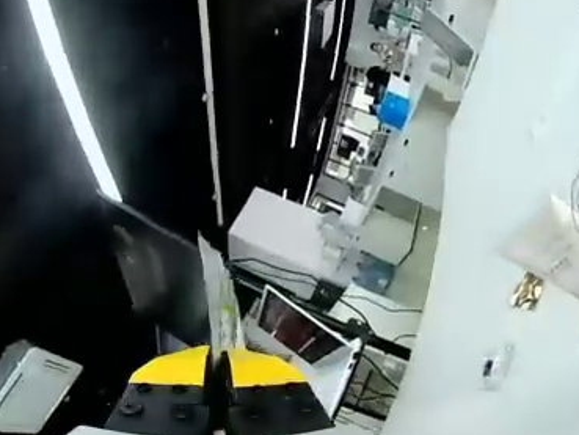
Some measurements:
Operator: Is the spot at 30,236 nearer than 340 cm to the camera or not? Write 1 for yes and 0 for no.
Robot: 1
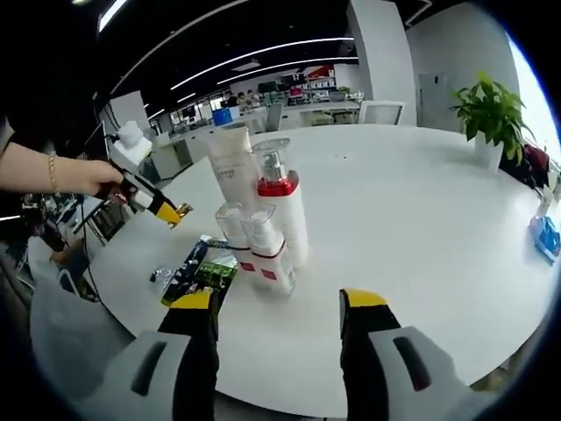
Operator: Is the spot at 280,342 nearer than 9 cm to the camera or not? Write 1 for yes and 0 for no.
Robot: 0
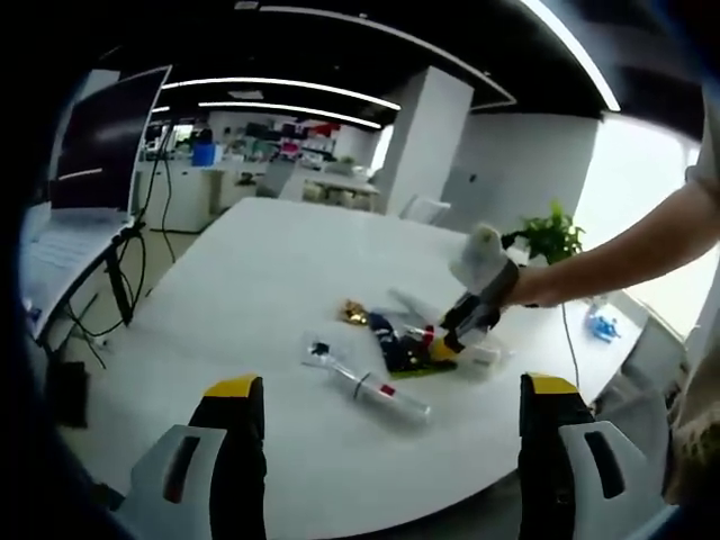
Operator: Is the spot at 441,413 nearer than 45 cm to the camera or not? Write 1 for yes and 0 for no.
Robot: 1
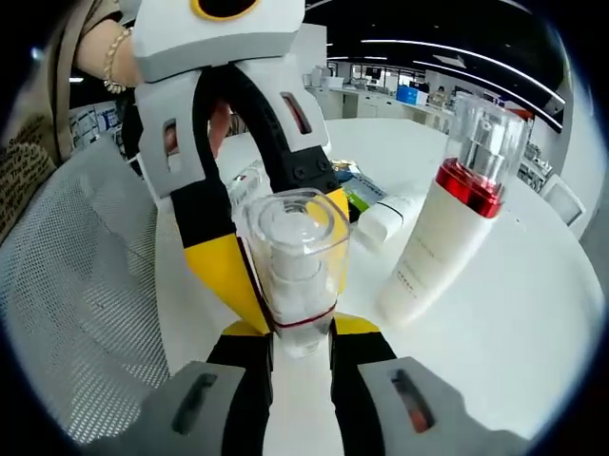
Operator: Is the spot at 339,113 nearer than 220 cm to the camera or not? Write 1 for yes and 0 for no.
Robot: 0
